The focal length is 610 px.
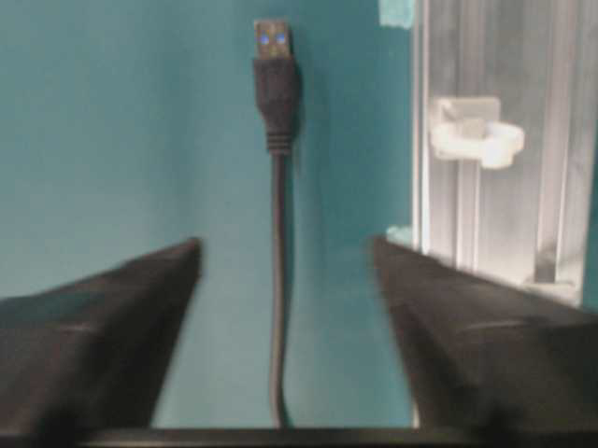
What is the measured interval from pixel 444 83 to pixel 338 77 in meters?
0.043

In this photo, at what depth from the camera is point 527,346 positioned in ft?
0.267

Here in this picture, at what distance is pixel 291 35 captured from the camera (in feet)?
0.746

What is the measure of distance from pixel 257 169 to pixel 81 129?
71mm

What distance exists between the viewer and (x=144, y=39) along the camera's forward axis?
0.755 feet

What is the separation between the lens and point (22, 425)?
7.8 centimetres

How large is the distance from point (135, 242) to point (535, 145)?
16.2 centimetres

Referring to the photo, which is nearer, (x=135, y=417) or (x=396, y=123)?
(x=135, y=417)

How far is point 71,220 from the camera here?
0.254 meters

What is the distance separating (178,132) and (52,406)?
17.4cm

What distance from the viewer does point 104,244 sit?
0.257 m

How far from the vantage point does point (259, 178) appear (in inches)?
9.65

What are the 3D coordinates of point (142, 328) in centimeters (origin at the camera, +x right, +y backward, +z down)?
(-2.9, -11.3, 1.8)

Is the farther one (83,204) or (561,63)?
(83,204)

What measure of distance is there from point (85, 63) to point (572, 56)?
0.176 metres

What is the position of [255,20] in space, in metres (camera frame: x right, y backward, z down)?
(-0.015, -0.227, -0.080)

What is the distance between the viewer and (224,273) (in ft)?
0.848

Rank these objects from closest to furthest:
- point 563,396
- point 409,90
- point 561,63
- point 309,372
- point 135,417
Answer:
point 563,396
point 135,417
point 561,63
point 409,90
point 309,372

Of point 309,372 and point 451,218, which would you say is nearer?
point 451,218

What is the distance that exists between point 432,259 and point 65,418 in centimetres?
7.6

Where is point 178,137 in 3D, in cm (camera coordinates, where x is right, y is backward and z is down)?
(-4.6, -24.1, -3.8)

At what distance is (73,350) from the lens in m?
0.084

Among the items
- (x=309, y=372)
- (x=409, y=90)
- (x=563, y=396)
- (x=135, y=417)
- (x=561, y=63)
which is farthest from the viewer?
(x=309, y=372)
